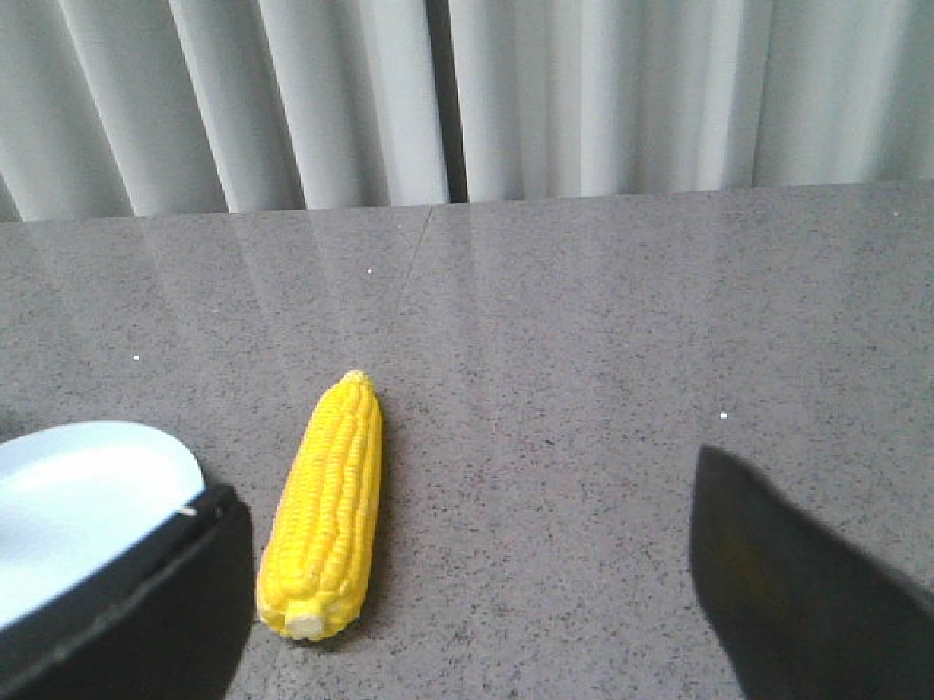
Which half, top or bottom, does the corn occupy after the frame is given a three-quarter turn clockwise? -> bottom
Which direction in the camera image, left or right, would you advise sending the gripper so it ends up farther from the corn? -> right
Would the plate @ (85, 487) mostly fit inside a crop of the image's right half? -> no
